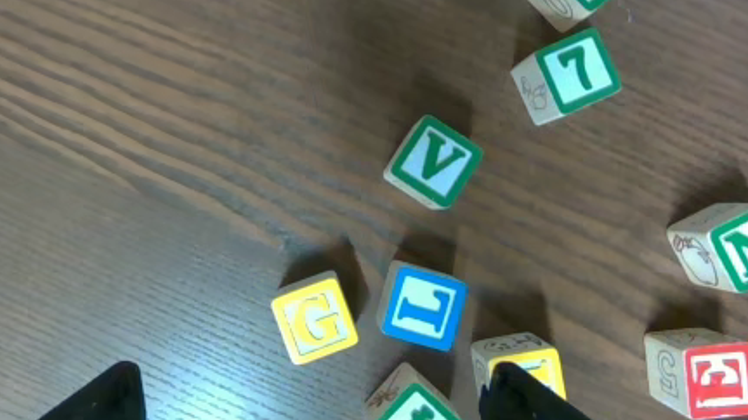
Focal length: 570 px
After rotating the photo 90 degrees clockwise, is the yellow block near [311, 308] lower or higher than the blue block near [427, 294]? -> Higher.
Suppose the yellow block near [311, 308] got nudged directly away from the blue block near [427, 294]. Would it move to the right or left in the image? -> Left.
